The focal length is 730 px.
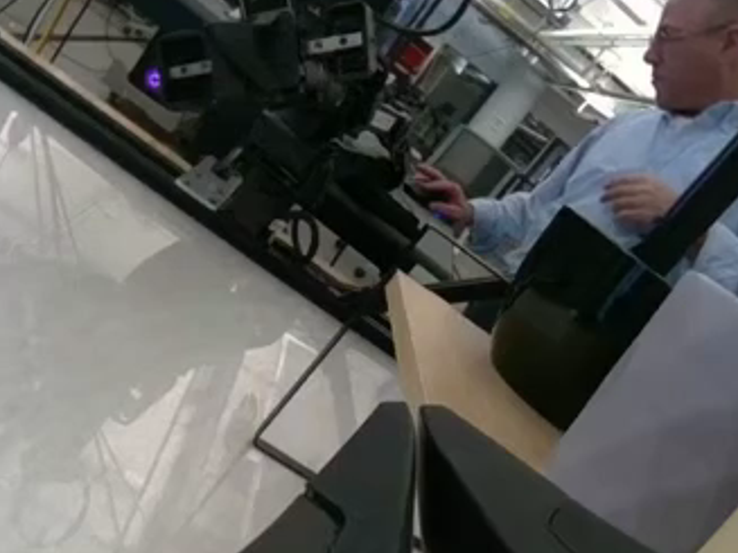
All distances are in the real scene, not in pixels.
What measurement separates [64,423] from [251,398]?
0.17 m

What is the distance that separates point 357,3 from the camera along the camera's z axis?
1.975 ft

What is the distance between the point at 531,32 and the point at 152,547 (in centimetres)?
462.8

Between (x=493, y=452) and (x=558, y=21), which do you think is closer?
(x=493, y=452)

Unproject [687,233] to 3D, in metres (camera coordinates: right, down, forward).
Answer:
(0.304, -0.040, 0.707)

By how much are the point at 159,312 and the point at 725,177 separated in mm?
528

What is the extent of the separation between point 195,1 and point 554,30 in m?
3.92

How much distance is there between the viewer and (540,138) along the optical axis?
455.9 centimetres

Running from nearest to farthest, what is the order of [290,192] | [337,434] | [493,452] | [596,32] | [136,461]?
[493,452] → [136,461] → [337,434] → [290,192] → [596,32]

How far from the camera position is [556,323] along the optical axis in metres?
0.42

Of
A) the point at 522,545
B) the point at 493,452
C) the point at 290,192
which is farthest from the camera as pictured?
the point at 290,192

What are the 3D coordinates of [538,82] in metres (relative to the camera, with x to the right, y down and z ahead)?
(1.031, -1.182, 4.544)

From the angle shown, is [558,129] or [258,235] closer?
[258,235]

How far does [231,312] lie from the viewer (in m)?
0.63

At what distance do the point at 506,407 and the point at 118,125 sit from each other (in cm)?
65.4

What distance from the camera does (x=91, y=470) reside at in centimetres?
35.9

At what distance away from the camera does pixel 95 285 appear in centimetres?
51.8

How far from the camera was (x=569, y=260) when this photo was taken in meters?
0.43

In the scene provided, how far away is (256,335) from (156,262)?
10.4cm

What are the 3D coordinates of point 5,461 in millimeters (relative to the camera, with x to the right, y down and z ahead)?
(-166, 85, 325)

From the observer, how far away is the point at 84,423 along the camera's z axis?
1.268ft

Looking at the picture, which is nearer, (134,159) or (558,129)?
(134,159)

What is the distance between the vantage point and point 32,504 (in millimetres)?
314
